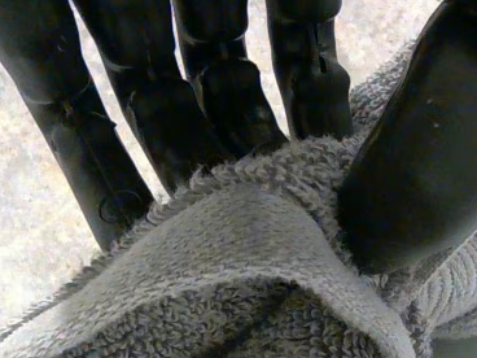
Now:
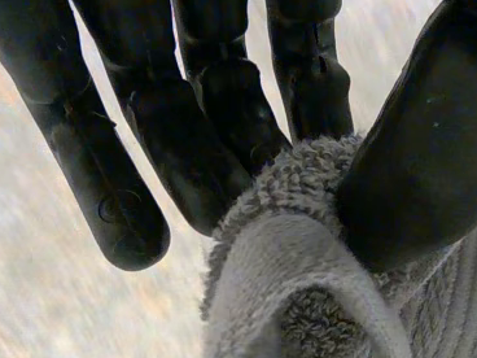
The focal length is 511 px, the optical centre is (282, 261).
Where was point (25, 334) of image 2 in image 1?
out of view
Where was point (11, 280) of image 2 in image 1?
out of view
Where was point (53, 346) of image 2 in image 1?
out of view
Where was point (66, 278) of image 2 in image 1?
out of view
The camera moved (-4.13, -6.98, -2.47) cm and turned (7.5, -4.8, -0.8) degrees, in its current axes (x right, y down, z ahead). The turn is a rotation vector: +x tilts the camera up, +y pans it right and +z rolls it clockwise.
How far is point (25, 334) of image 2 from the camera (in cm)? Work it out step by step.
Match in image 1: out of view, so can't triangulate
Estimated depth ~ 56.8 cm
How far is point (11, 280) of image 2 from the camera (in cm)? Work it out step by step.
Match in image 1: out of view, so can't triangulate
Estimated depth ~ 56.0 cm
